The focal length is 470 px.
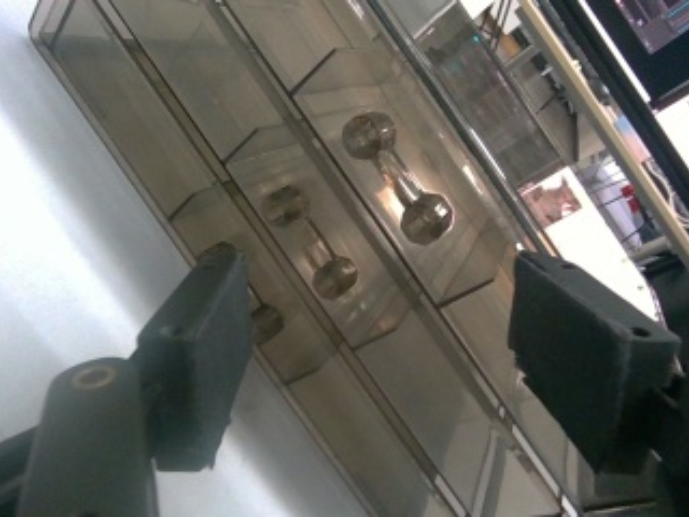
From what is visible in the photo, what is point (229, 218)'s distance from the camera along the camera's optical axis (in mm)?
152

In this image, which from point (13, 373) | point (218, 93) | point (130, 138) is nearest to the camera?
point (13, 373)

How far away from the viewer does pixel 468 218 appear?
0.394 feet

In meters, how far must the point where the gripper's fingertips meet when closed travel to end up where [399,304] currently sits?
0.028

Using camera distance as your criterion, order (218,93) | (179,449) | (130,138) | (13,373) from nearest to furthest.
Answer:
(179,449), (13,373), (218,93), (130,138)

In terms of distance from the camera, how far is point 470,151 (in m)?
0.114

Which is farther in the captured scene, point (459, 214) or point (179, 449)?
point (459, 214)

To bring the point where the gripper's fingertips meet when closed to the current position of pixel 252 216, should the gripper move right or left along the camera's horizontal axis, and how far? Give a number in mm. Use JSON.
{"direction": "left", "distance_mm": 37}

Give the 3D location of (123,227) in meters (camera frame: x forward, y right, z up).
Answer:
(0.156, -0.074, 0.010)

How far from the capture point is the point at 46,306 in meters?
0.127

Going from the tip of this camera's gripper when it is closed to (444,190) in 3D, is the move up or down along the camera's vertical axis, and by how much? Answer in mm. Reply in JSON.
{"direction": "up", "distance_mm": 24}

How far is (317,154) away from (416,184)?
0.030m

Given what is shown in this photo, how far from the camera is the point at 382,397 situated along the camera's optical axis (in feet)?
0.503

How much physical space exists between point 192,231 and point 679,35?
1.709 metres

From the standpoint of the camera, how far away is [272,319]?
0.514 ft

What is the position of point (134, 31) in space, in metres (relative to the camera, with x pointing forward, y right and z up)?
(0.143, -0.065, 0.070)

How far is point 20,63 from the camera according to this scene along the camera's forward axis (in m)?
0.155

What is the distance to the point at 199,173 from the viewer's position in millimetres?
151

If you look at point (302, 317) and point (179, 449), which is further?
point (302, 317)

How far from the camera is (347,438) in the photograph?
16.6cm

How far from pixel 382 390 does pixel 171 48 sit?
0.125m

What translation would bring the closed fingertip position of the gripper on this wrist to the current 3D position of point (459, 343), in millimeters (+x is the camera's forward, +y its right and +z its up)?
(22, 25, -18)

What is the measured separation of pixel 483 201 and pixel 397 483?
0.106 meters

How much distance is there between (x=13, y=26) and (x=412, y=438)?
0.642 feet

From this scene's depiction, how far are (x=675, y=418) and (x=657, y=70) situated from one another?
5.707ft

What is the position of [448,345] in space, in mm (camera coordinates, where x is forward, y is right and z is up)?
(137, 30, -25)

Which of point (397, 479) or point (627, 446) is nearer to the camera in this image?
point (627, 446)
